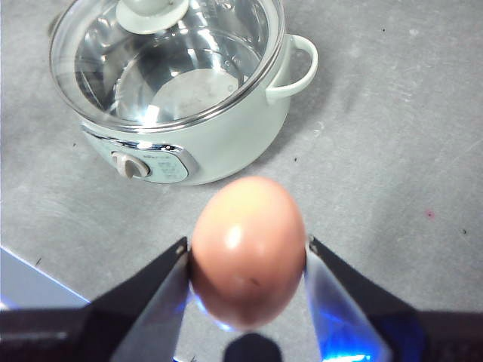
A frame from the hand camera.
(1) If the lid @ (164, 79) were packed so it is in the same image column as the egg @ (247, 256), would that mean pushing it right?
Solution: yes
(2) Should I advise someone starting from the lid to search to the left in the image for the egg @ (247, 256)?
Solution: no
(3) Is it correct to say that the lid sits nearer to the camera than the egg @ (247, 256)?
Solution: no
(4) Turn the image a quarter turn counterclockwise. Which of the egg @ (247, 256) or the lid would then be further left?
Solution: the lid
